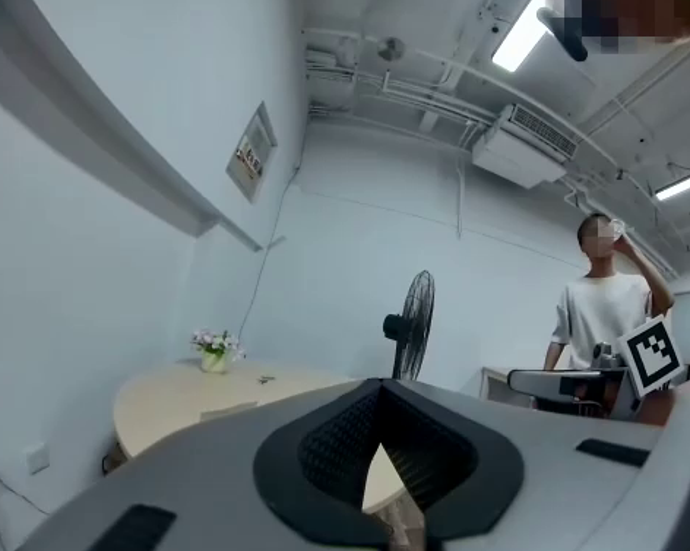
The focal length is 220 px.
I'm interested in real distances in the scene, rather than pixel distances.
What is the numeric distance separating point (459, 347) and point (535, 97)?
9.002 ft

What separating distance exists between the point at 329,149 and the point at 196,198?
1.635m

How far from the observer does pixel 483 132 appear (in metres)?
1.870

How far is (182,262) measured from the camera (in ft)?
3.718

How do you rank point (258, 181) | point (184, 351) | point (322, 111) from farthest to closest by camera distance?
point (322, 111), point (258, 181), point (184, 351)

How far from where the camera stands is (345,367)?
1.906 metres

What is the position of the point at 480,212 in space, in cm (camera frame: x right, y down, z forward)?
(151.2, -71.5, 214.4)

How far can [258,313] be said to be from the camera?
6.388 ft

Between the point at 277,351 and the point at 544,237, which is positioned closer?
the point at 277,351

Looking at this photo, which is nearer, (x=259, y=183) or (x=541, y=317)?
(x=259, y=183)

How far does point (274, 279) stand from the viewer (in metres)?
1.991

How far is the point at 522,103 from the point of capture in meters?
1.489

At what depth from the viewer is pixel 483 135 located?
186.3 cm

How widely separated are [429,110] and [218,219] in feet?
7.234

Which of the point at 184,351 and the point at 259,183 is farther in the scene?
the point at 259,183

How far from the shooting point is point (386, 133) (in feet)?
7.332

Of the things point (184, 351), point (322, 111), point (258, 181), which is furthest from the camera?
point (322, 111)

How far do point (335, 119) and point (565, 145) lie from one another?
2.543 metres

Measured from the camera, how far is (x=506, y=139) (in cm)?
158.3

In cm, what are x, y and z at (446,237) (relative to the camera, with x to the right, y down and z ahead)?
(103.9, -39.3, 209.2)

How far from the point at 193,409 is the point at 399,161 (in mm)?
2545

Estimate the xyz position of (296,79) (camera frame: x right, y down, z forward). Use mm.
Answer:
(-480, -1672, 1522)

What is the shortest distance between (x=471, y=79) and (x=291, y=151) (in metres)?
1.959
